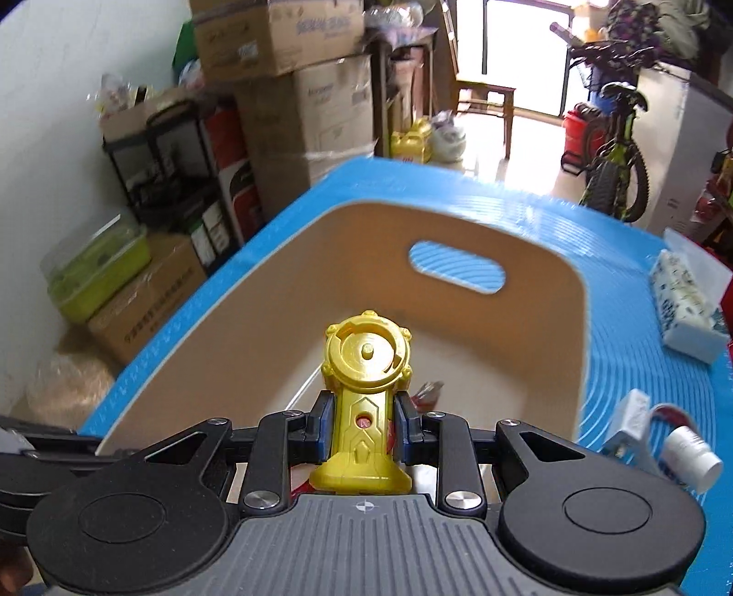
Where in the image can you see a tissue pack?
[687, 307]

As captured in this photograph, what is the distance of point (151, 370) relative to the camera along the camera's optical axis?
0.31 metres

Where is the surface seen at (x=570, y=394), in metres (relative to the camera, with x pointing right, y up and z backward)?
(0.108, -0.038, -0.156)

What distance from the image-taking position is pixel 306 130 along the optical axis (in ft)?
2.75

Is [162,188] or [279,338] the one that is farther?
[162,188]

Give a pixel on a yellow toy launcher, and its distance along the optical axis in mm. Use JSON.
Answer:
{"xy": [364, 381], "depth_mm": 129}

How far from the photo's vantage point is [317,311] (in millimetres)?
295

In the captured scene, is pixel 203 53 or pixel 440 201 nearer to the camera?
pixel 440 201

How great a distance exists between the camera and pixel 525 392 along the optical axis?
0.26 m

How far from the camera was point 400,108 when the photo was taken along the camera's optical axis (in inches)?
53.34

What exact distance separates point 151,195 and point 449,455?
119.6 centimetres

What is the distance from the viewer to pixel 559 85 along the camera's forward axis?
6.821ft

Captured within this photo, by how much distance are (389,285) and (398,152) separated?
1.27 meters

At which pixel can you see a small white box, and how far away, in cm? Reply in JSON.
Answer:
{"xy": [630, 420], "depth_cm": 20.9}

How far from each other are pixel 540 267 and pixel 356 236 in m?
0.15

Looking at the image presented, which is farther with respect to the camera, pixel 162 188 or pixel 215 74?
pixel 162 188

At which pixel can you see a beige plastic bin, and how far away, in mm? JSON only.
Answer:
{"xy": [284, 294], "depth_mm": 250}

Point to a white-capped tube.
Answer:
[694,452]

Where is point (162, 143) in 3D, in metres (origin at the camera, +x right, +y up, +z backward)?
(-0.712, 0.621, -0.920)

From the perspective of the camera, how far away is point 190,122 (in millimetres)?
808

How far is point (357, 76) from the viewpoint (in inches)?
36.09

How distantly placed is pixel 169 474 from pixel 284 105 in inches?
38.49
